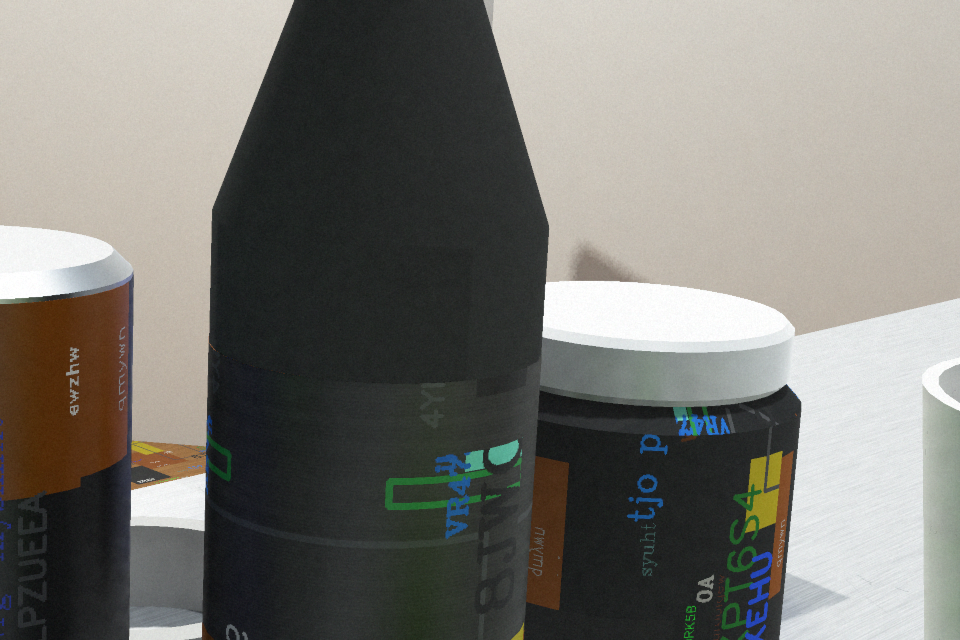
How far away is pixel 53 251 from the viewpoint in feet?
1.111

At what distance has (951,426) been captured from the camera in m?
0.299

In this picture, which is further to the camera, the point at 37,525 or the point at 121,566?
the point at 121,566

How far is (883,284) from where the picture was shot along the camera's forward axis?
323.6cm

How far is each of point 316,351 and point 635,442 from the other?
11.4 centimetres

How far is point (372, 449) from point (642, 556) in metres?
0.116

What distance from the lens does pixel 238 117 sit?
10.776 feet

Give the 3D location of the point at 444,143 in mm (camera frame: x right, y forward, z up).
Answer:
(-6, 276, 29)

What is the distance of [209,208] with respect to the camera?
3.326 m

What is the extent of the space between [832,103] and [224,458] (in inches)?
118.22

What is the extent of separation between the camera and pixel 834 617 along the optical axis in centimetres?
50.0

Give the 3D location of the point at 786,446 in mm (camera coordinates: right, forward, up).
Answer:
(71, 390, -29)

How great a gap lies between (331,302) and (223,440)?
36 mm

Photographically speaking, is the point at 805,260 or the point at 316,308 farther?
the point at 805,260

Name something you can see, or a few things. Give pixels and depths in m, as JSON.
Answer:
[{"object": "jar", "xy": [661, 465], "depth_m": 0.371}]

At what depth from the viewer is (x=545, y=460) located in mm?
378

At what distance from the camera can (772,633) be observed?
1.318 ft
